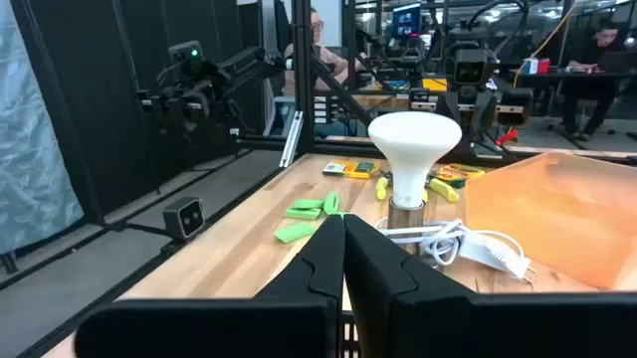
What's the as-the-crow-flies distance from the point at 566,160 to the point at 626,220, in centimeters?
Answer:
About 12.2 centimeters apart.
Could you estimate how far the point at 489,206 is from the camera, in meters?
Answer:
Approximately 0.511 meters.
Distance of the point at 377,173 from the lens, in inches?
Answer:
I'd say 26.4 inches.
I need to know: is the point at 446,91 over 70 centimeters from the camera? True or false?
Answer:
false
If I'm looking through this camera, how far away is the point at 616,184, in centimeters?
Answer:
49.4 centimeters or so.
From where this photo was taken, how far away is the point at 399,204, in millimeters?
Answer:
Maybe 361 millimeters.
